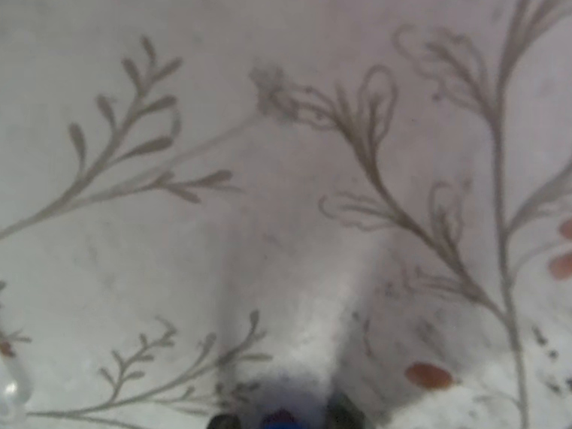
**What's the distance from my viewpoint to the point at (92, 137)? Use millimetres. Just the number.**
73

**Less than 100 millimetres between the lens and the point at (164, 122)? Return a boolean.**
True

**What is the distance between the camera and the point at (374, 347)? Use millimetres. Just the number.**
87

**Depth estimate for the point at (34, 84), please. Use millimetres. Just the number.**
69

**Depth of the point at (404, 119) from the viewer? Use millimetres. Just the number.**
65

**Tell me the distance between the camera and the point at (65, 99). Use millimetres. Just the number.**
70

